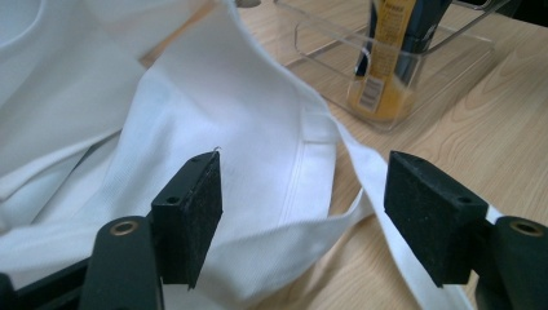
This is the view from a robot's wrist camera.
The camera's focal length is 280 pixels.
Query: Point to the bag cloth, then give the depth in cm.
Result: x=259, y=149, 20.9 centimetres
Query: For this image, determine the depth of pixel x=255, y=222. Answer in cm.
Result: Looks like 18.6 centimetres.
